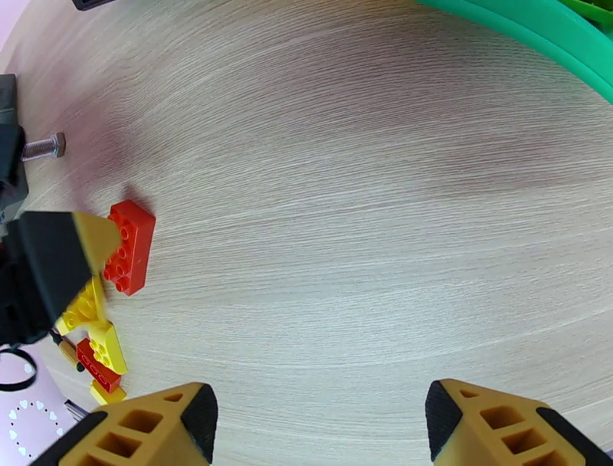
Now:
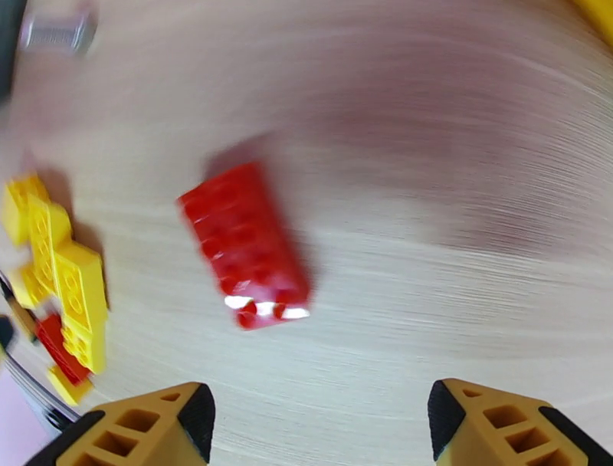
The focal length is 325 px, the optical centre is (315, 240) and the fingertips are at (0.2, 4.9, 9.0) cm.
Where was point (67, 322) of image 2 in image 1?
[90, 334]
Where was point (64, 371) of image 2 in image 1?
[99, 380]
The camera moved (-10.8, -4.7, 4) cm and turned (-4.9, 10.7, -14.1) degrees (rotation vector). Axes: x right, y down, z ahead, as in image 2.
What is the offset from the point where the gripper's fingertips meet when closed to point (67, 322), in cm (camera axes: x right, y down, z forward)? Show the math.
Match in image 1: (90, 334)
Lens distortion: too large to triangulate
Depth by eye ≈ 17.1 cm
Right of the camera ≈ -18.0 cm
Down from the camera ≈ 5.9 cm
From the fingertips = (right, down, depth) − fingertips = (-18.0, 5.9, 17.1) − (0.2, 4.9, 9.0) = (-18.2, 1.0, 8.1) cm
Between the fingers? no
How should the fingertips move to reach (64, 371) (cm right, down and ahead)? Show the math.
Match in image 1: (99, 380)
Lens distortion: too large to triangulate
Depth by eye ≈ 19.7 cm
Right of the camera ≈ -22.5 cm
Down from the camera ≈ 11.7 cm
From the fingertips = (right, down, depth) − fingertips = (-22.5, 11.7, 19.7) − (0.2, 4.9, 9.0) = (-22.7, 6.8, 10.7) cm
Between the fingers? no
